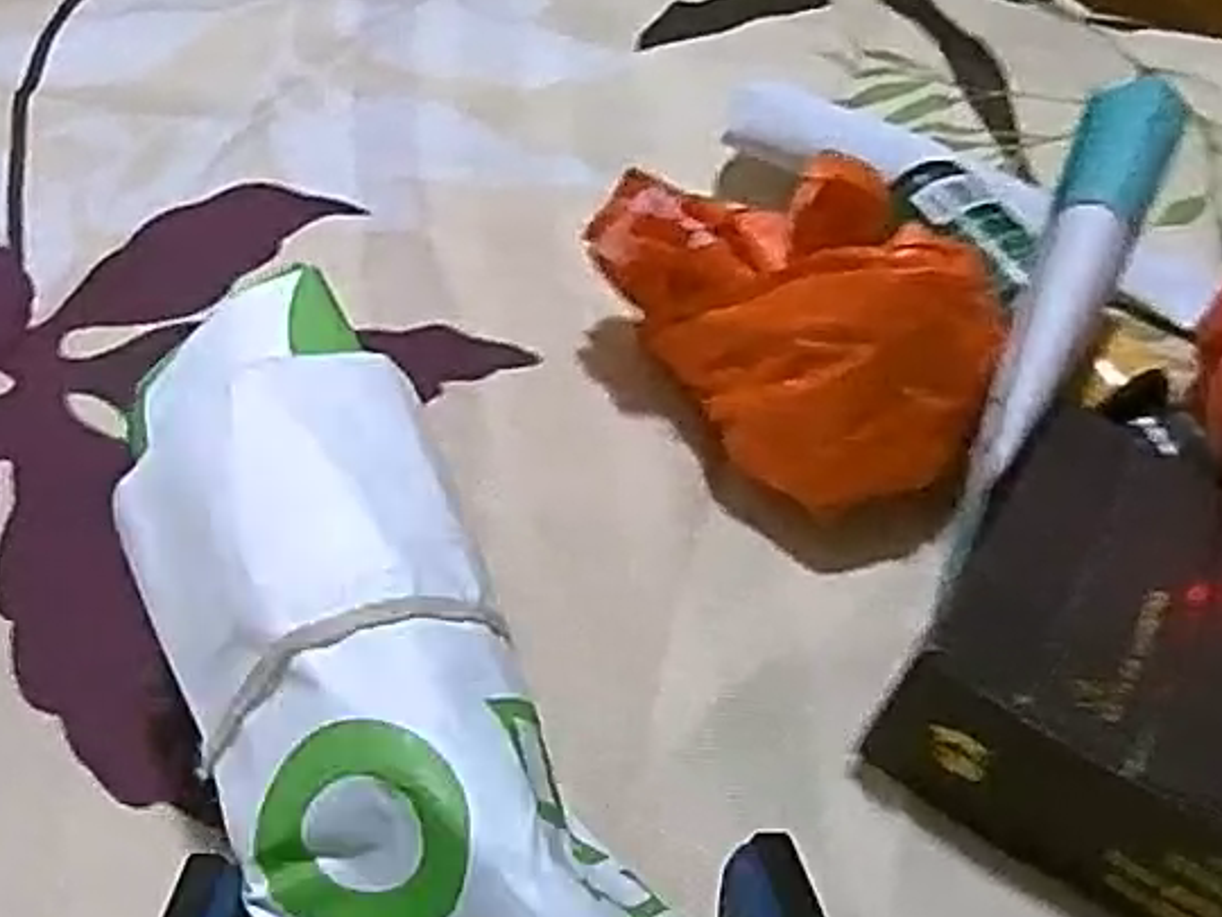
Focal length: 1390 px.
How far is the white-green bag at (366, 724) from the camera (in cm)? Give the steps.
True size ≈ 2.8 cm
Opposite edges: (219, 805), (509, 646)
Size in pixels = √((509 − 219)² + (805 − 646)²) = 331 px
Distance from the camera = focal length × true size / size in pixels = 1390 × 2.8 / 331 = 11.8 cm
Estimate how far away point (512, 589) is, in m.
0.174
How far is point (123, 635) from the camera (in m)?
0.166
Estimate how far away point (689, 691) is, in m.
0.166
